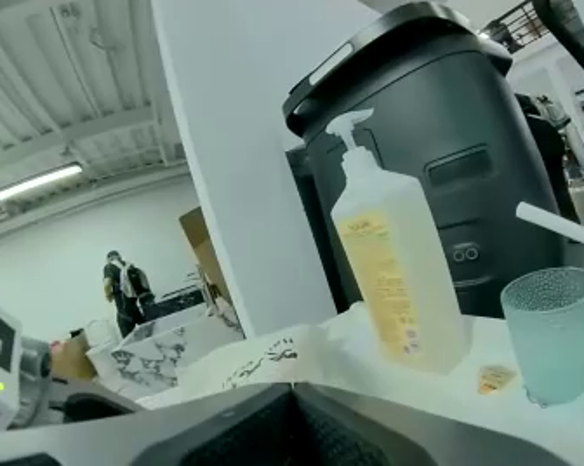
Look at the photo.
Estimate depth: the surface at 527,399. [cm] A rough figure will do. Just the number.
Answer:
15
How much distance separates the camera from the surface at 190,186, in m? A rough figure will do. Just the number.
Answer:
4.09
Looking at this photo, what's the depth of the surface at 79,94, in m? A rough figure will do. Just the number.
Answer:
2.04
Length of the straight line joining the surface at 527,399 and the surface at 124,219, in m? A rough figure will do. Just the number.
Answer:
4.54
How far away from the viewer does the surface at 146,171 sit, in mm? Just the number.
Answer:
3823
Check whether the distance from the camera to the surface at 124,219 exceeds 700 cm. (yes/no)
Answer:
no
